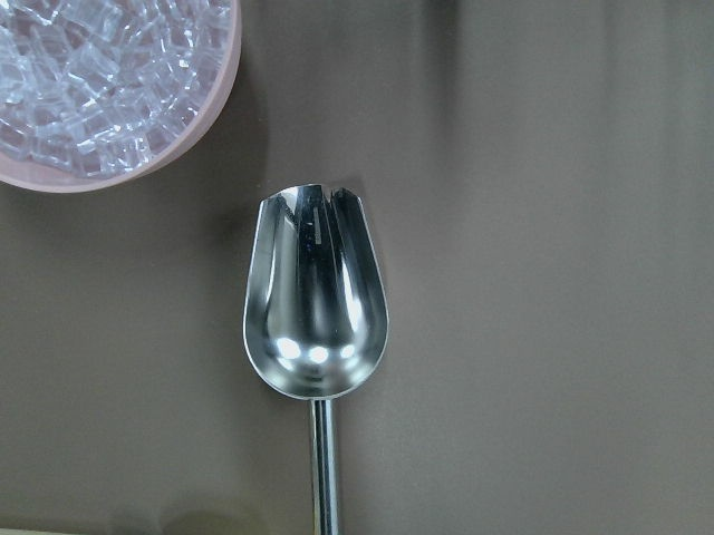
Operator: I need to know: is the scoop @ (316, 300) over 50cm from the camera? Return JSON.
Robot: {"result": false}
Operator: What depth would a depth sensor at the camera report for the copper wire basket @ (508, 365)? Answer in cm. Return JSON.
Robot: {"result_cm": null}
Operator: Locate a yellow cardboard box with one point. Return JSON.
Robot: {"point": null}
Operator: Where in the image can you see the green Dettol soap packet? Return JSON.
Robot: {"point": null}
